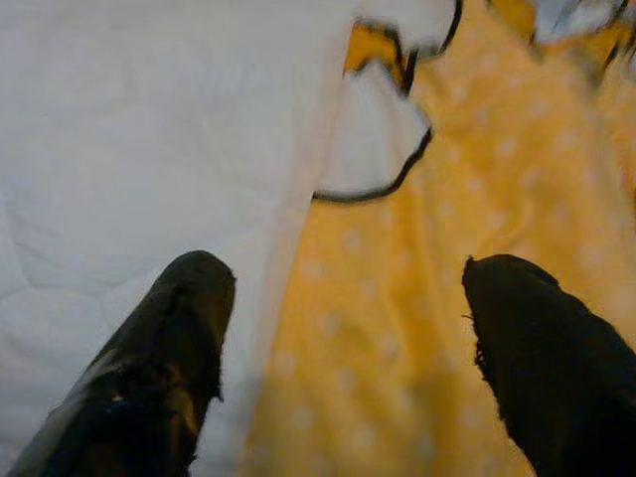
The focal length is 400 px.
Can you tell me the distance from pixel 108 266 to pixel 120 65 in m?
0.163

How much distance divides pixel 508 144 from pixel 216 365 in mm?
236

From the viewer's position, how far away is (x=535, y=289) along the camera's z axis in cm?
8.2

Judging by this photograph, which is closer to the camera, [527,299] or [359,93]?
[527,299]

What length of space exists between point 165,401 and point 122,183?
0.658 ft

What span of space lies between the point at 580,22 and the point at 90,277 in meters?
0.448

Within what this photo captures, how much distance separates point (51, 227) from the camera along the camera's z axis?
0.216 meters

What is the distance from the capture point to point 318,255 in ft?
0.715

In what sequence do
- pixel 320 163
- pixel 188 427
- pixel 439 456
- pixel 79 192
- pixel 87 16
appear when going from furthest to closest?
pixel 87 16 → pixel 320 163 → pixel 79 192 → pixel 439 456 → pixel 188 427

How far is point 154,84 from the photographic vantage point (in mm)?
282

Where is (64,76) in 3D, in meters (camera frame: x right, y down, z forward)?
(-0.170, -0.111, 0.275)

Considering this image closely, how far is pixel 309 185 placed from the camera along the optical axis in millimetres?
254

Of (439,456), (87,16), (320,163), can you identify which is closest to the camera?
(439,456)

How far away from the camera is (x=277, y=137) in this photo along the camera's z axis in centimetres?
27.2

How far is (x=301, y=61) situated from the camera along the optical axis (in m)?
0.323

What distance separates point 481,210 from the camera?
237mm

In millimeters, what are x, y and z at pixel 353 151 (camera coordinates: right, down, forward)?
(24, -56, 260)

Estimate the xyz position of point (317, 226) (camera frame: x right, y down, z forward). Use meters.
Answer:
(0.001, -0.007, 0.224)

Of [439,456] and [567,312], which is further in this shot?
[439,456]

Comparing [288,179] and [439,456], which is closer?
[439,456]

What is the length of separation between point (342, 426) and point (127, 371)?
152 mm

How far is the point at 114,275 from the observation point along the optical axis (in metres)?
0.209

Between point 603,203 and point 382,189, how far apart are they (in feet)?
0.403
